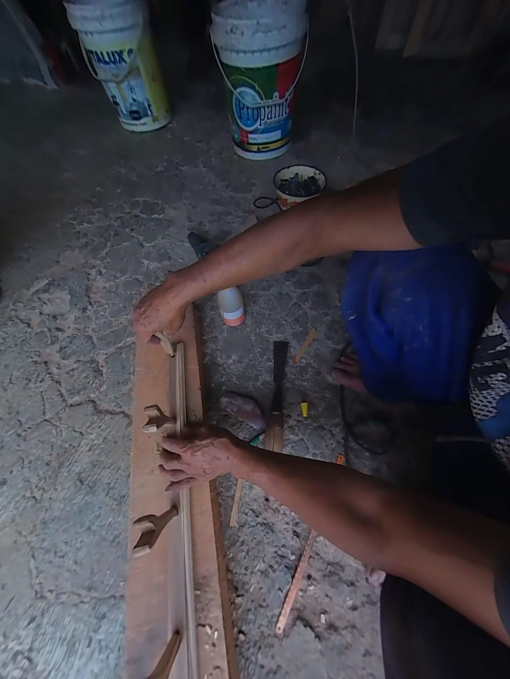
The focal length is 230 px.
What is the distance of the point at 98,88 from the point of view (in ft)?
4.043

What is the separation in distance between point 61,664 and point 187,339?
1.954ft

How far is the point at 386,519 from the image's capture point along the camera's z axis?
0.237 meters

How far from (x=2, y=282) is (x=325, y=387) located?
1.037 metres

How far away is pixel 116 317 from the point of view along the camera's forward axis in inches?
26.22

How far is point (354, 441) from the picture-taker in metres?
0.518

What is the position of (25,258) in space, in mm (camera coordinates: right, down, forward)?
(-789, -279, 764)

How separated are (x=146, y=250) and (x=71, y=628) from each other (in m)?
0.904

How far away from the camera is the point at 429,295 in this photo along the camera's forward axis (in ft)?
0.826

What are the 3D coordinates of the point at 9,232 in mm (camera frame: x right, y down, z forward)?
(-934, -408, 846)

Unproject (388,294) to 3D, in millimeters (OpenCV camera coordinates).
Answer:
(158, -54, 268)

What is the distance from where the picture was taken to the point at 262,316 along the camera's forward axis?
65.5 centimetres

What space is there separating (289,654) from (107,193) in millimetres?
1408

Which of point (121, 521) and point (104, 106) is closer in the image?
point (121, 521)

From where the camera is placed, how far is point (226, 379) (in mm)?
582

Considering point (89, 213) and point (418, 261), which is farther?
point (89, 213)

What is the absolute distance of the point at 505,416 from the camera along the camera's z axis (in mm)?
249

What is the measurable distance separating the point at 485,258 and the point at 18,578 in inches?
34.53

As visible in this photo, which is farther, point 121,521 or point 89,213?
point 89,213

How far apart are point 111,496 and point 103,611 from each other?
0.176m

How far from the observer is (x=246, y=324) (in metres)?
0.648

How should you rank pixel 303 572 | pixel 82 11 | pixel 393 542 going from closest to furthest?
pixel 393 542 < pixel 303 572 < pixel 82 11

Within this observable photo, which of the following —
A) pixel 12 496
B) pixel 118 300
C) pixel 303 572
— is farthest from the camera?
pixel 118 300
